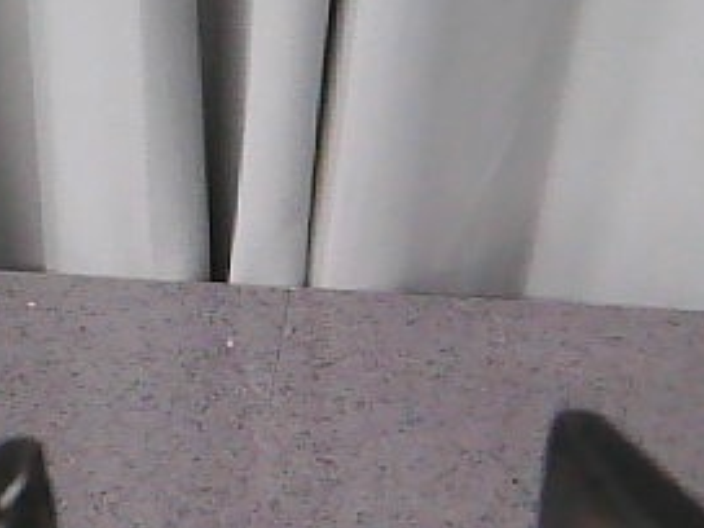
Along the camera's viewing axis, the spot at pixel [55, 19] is 60.6cm out.
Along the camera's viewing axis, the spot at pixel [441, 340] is 64.1cm out.
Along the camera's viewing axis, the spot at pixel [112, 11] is 58.8cm out.
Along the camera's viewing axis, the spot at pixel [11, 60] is 64.1cm out.
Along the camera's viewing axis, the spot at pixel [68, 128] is 64.1cm out.
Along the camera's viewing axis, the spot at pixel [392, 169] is 63.2cm out.
